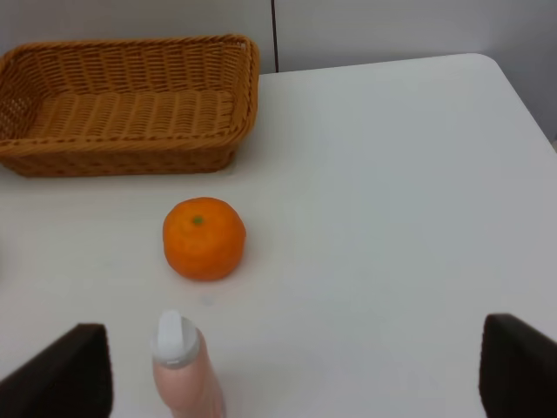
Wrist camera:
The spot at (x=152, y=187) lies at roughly 55 cm from the camera.
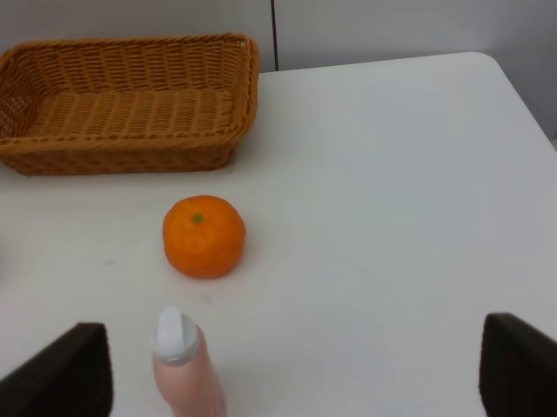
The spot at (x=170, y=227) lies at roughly 45 cm from the camera.
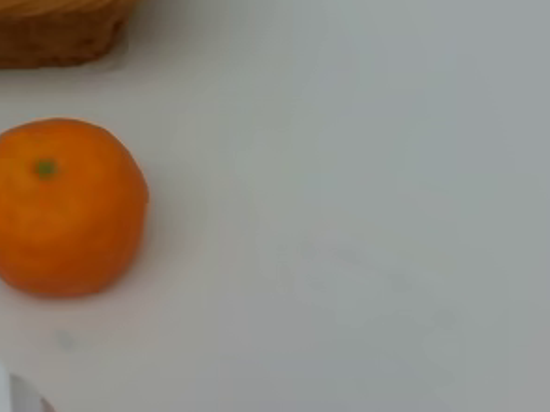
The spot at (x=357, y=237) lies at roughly 48 cm from the camera.
